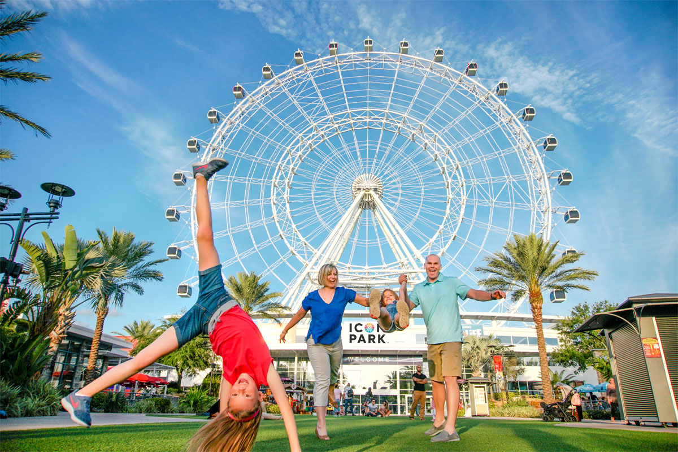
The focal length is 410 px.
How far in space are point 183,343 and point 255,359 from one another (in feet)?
1.64

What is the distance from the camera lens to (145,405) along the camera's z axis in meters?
15.4

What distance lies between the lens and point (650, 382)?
8.32 m

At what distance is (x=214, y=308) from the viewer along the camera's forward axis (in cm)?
289

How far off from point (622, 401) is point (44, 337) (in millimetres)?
15033

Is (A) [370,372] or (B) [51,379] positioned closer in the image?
(B) [51,379]

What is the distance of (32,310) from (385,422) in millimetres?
10570

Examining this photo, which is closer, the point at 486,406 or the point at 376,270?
the point at 486,406

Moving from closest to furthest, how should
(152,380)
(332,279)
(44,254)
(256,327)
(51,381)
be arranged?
1. (256,327)
2. (332,279)
3. (44,254)
4. (51,381)
5. (152,380)

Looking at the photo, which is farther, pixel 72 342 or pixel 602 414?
pixel 72 342

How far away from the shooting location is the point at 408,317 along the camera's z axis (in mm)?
3641

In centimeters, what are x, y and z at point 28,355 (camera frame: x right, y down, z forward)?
(-808, 337, 1079)

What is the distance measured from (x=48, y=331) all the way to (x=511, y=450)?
12.9 meters

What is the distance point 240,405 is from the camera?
231 centimetres

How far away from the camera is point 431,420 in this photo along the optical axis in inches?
437

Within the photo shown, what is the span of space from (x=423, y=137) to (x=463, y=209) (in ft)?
19.8

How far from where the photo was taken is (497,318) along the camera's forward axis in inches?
1567

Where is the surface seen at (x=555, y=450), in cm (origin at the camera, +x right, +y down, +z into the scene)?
(176, 182, 338)

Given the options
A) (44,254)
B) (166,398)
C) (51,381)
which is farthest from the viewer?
(166,398)

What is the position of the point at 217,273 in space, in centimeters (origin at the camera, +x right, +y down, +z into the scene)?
(-89, 35, 304)

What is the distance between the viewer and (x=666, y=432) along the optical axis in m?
5.45

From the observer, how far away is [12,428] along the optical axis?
16.0ft

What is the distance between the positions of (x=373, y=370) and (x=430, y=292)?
94.4 ft
